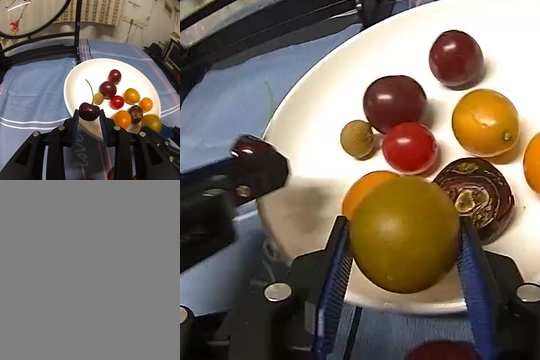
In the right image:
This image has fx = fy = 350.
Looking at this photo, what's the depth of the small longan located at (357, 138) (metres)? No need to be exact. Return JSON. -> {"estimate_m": 0.22}
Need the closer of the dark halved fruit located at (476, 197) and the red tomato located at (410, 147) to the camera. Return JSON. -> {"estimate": "dark halved fruit"}
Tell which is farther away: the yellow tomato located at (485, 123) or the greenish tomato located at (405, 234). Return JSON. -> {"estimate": "yellow tomato"}
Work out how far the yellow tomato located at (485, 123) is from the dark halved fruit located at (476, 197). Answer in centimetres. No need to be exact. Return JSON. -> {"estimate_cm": 4}
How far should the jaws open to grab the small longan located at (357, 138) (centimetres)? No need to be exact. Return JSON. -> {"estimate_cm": 2}
